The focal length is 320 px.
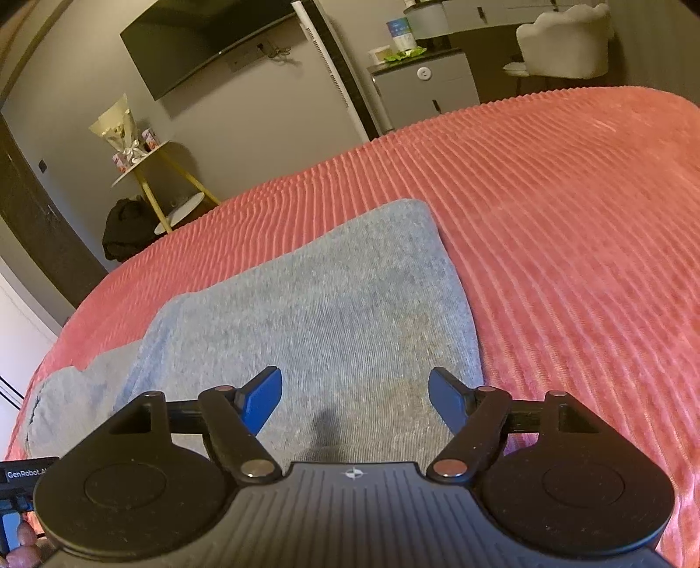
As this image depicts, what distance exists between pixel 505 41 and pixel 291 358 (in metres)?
1.550

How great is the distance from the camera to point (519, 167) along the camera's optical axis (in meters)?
0.310

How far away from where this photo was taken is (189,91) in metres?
1.483

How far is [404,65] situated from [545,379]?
135.9 centimetres

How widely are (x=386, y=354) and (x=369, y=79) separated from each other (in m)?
1.607

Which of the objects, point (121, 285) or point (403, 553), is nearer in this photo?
point (403, 553)

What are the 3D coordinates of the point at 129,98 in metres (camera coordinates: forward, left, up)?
(1.427, 1.406, 1.264)

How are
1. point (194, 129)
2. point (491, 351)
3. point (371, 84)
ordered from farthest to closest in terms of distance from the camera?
point (194, 129) > point (371, 84) > point (491, 351)

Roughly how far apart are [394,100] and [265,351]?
1.302 meters

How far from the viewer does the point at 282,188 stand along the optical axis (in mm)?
530

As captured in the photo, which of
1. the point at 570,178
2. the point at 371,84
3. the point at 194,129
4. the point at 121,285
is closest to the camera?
the point at 570,178

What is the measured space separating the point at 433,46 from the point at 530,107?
108.4 cm

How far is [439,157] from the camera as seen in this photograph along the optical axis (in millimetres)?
385

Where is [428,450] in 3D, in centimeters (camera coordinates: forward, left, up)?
(13.8, -3.6, -7.2)

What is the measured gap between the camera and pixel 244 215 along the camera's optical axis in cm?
51.8

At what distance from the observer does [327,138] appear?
5.711ft

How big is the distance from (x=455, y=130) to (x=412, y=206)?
0.254 m

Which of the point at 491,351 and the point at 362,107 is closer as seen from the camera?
the point at 491,351

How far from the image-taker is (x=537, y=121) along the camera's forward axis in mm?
367

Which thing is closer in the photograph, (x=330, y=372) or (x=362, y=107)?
(x=330, y=372)

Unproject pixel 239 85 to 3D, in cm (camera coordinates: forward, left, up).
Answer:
(149.8, 63.2, 120.1)

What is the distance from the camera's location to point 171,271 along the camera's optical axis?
20.06 inches

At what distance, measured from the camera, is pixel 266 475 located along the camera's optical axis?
0.181 feet
